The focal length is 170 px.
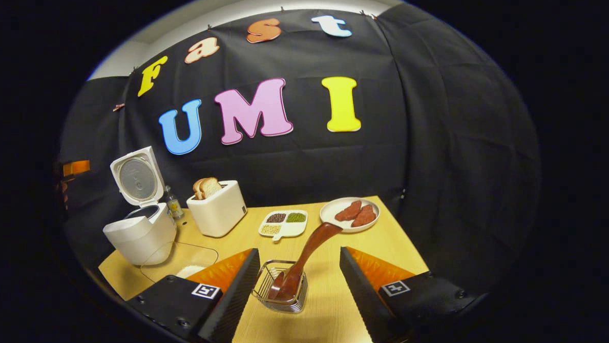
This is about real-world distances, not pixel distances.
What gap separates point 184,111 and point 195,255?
0.808m

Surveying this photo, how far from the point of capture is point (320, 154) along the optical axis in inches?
29.08

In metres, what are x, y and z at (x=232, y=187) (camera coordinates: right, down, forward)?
(-0.269, 0.069, 0.572)

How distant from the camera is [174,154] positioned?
72.7 cm

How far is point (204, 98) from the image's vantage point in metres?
0.653

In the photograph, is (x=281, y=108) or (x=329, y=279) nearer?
(x=329, y=279)

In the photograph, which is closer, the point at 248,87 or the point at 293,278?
the point at 293,278

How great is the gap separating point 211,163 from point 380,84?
97.0cm

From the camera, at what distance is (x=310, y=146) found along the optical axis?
73.0 centimetres

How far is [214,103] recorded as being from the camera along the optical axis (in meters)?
0.664

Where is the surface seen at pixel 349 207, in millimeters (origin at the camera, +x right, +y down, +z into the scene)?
(154, 138, 537)

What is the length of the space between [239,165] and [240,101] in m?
0.356

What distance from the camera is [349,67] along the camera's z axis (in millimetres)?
624

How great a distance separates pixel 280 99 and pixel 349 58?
434 mm

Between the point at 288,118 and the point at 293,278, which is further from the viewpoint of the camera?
the point at 288,118

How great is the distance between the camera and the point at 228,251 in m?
0.393

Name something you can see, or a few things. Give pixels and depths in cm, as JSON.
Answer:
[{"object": "tabletop", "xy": [375, 245], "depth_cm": 34.8}, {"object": "wooden spoon", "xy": [316, 240], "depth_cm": 22.3}, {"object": "chopstick holder", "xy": [281, 294], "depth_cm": 18.1}]

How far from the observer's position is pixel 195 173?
76.3 centimetres
